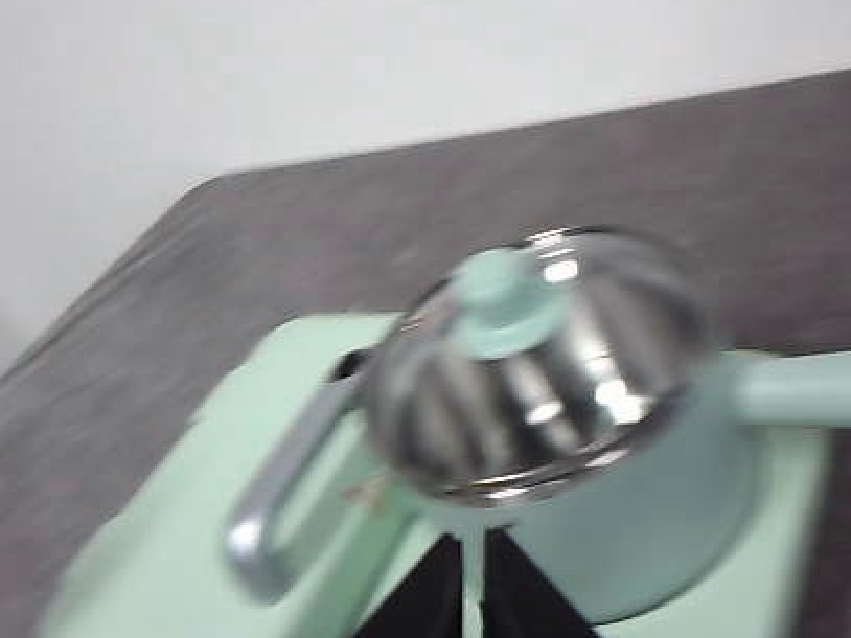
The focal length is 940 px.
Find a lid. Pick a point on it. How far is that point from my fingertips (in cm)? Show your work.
Where the fingertips would meet: at (476, 564), depth ≈ 12.3 cm
Lid: at (557, 350), depth ≈ 37.1 cm
Ahead = object depth - fingertip depth = 37.1 - 12.3 = 24.8 cm
Right of the fingertips ≈ 3.4 cm
Down from the fingertips ≈ -2.5 cm
Straight-line distance = √(ahead² + right² + down²) = √(24.8² + 3.4² + (-2.5)²) = 25.2 cm
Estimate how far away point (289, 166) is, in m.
1.080
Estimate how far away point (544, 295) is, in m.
0.384
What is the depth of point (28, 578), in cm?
67.0
